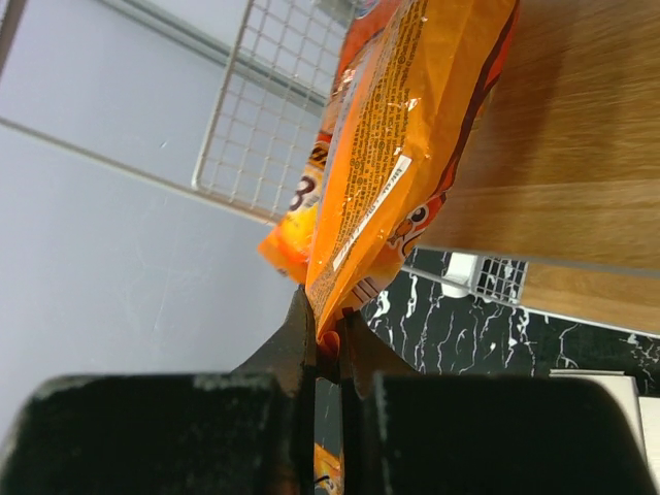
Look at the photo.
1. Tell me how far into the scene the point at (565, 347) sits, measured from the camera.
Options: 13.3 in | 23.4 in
13.3 in
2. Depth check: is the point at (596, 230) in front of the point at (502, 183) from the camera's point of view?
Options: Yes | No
Yes
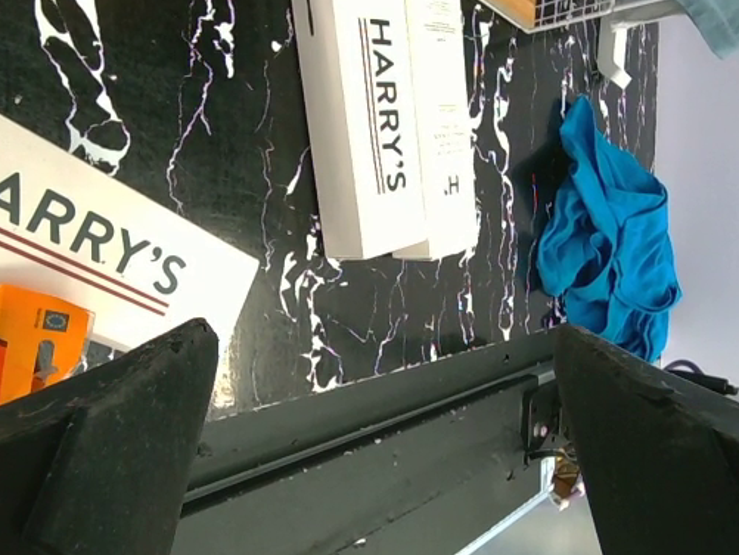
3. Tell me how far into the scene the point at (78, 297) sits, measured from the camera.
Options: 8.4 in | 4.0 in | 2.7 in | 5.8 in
8.4 in
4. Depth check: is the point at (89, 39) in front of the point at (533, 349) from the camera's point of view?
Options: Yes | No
Yes
